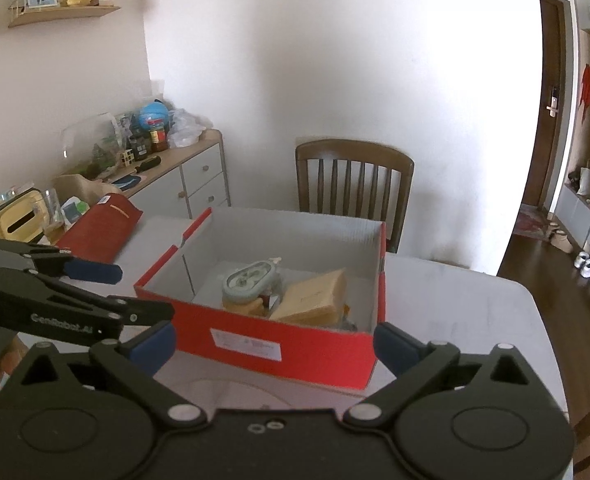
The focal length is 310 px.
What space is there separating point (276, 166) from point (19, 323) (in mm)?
1196

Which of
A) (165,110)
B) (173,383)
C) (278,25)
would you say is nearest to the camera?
(173,383)

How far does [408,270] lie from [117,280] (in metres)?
0.436

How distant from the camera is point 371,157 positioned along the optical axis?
1.067 metres

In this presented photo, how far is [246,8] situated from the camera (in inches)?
35.51

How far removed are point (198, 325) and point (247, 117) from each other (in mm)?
1037

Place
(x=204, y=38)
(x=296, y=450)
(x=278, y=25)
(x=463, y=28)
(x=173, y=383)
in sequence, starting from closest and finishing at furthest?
(x=296, y=450) < (x=173, y=383) < (x=463, y=28) < (x=278, y=25) < (x=204, y=38)

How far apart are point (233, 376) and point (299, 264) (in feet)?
0.712

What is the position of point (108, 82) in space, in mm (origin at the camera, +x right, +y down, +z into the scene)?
(-719, -631, 926)

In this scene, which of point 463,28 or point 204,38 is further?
point 204,38

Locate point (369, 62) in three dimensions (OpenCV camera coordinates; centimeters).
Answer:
(26.5, -61.9, 91.9)

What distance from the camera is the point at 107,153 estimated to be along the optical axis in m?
0.900

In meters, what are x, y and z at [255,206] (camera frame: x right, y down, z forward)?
(-0.176, -0.153, 1.377)

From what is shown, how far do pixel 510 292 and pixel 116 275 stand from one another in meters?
0.570

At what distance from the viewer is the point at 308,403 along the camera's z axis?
0.305 meters

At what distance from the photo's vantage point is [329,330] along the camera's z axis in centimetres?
26.1

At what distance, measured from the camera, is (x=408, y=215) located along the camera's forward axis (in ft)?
3.902

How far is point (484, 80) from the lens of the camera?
80.8cm

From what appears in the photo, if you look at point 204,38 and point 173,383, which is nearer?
point 173,383

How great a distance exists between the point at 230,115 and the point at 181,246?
3.080 feet

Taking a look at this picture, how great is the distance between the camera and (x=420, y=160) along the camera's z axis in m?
1.056

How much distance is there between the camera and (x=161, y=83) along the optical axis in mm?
1156

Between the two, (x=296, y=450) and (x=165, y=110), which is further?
(x=165, y=110)
